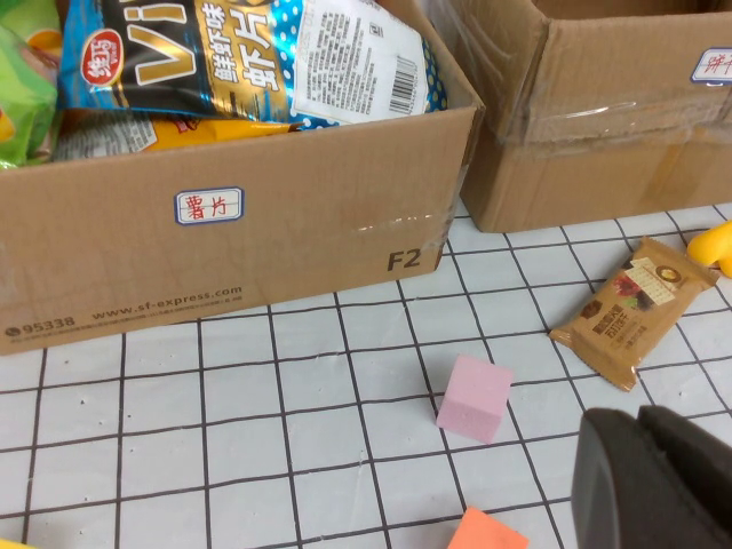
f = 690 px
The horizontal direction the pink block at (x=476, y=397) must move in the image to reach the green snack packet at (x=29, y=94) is left.
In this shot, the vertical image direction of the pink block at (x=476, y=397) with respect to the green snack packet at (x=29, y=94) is down.
